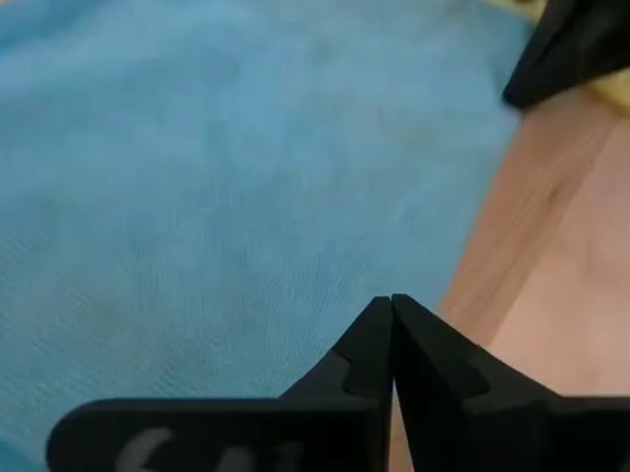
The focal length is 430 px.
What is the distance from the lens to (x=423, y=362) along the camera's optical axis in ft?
0.237

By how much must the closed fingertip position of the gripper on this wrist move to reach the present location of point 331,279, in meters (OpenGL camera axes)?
(-0.013, 0.004, -0.046)

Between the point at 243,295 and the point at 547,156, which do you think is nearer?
the point at 243,295

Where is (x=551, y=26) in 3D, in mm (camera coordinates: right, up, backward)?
(123, 109, -211)

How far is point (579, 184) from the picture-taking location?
21.1 centimetres

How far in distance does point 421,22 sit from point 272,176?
14.6cm

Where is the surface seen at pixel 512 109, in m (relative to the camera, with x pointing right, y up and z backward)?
(0.109, 0.070, -0.226)

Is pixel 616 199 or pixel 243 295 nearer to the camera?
pixel 243 295

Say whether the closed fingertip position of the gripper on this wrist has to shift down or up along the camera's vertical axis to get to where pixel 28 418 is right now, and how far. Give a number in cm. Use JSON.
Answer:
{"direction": "down", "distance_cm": 2.8}

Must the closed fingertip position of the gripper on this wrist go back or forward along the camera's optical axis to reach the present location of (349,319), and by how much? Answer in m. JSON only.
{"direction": "forward", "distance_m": 0.041}

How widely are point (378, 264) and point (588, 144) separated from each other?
161mm

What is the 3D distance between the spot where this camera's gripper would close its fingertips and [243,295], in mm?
56

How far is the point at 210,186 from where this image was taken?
0.526 ft

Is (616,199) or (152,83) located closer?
(152,83)

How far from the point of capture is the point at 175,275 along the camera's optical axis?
5.59 inches

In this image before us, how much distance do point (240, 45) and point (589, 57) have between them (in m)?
0.172

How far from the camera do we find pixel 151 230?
5.80 inches

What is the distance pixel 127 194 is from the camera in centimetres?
15.1

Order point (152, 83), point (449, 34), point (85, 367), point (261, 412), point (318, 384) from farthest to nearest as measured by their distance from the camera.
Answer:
1. point (449, 34)
2. point (152, 83)
3. point (85, 367)
4. point (318, 384)
5. point (261, 412)

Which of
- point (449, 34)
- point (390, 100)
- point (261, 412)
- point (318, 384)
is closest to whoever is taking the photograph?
point (261, 412)

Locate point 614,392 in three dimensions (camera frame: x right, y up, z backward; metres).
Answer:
(0.120, -0.063, -0.159)

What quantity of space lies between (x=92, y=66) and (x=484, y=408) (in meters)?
0.185

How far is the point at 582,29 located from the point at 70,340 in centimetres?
25.5

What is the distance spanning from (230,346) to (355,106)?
12.2 cm

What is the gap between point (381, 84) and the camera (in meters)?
0.208

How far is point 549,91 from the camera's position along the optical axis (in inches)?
8.37

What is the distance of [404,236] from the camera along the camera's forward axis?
0.170 metres
